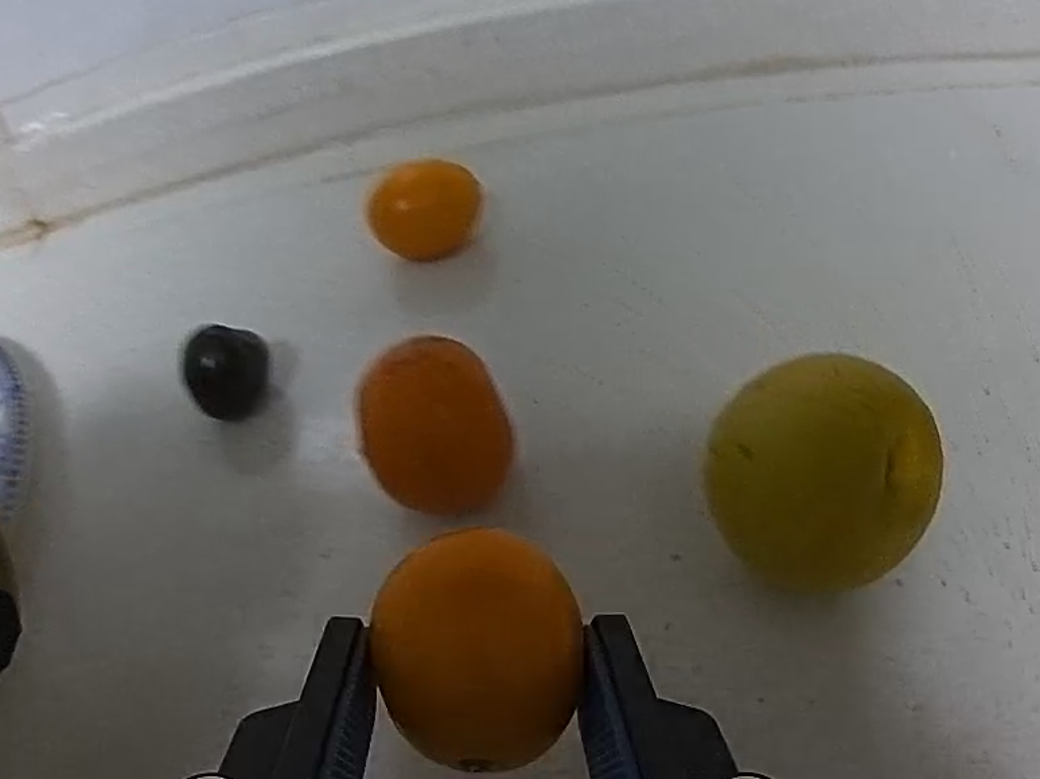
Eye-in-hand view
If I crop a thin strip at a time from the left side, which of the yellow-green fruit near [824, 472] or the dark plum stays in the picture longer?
The yellow-green fruit.
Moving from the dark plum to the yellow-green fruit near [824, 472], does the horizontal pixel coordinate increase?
Yes.
